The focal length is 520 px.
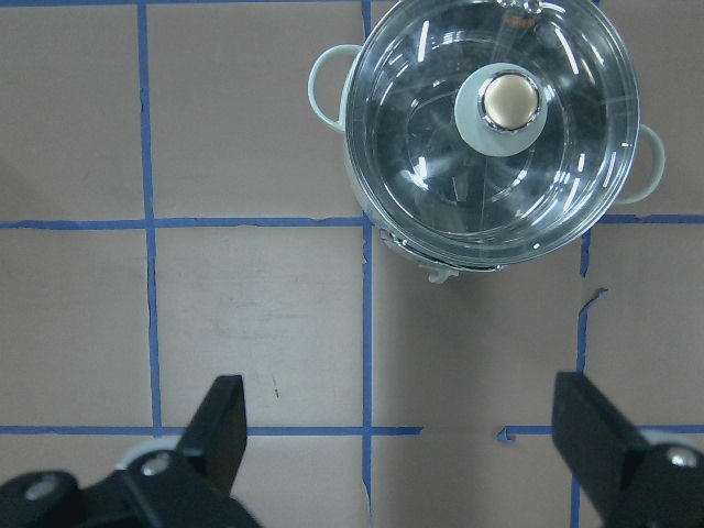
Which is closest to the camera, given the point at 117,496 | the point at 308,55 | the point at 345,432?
the point at 117,496

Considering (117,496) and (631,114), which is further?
(631,114)

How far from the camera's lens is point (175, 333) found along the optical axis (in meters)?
0.576

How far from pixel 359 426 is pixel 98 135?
43.0cm

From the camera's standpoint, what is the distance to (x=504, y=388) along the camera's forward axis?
1.897 ft

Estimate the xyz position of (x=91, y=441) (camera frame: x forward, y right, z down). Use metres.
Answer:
(0.587, -0.308, 0.206)

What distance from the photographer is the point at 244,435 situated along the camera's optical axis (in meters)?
0.143

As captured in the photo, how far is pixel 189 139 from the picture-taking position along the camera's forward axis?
0.556m

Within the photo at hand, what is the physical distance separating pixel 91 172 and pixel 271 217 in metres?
0.201

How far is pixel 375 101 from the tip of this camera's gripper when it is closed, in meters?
0.328

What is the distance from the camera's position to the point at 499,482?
58.7 centimetres

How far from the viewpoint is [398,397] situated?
580 mm

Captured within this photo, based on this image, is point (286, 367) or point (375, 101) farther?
point (286, 367)

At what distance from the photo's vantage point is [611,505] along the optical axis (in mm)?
109

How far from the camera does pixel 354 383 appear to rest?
579mm

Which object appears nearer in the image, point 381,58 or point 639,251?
point 381,58

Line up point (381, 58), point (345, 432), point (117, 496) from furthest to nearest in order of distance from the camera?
1. point (345, 432)
2. point (381, 58)
3. point (117, 496)

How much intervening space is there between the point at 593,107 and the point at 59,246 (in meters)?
0.560

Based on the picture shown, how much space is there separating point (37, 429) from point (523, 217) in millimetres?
582

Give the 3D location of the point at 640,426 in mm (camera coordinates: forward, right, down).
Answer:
(580, 317, 186)

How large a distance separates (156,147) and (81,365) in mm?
259

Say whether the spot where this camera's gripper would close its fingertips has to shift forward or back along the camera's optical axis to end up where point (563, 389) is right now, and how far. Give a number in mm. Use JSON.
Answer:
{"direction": "back", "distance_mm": 23}

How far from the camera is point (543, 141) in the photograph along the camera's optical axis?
0.498 metres

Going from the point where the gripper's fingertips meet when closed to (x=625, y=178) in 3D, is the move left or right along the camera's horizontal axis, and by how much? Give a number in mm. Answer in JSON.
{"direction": "right", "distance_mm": 205}

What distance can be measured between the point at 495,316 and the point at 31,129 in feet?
1.795

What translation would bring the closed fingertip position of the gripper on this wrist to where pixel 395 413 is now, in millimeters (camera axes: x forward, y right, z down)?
(422, 28, 132)

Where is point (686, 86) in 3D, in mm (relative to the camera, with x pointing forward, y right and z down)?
(548, 349, -188)
